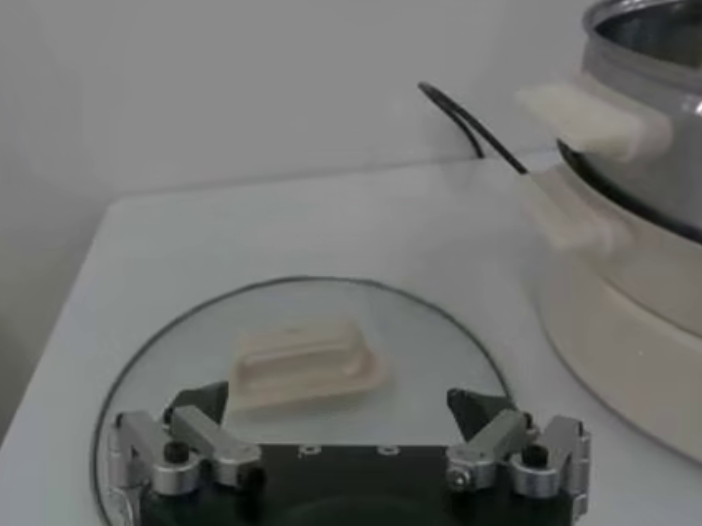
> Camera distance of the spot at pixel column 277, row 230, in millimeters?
About 553 millimeters
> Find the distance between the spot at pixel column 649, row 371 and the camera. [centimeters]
About 32.7 centimeters
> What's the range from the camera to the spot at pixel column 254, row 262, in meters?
About 0.508 meters
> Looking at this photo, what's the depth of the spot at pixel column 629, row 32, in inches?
About 14.9 inches
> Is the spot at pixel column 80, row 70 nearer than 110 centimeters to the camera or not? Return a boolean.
True
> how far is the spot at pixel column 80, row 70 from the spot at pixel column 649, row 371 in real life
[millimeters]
About 566 millimeters
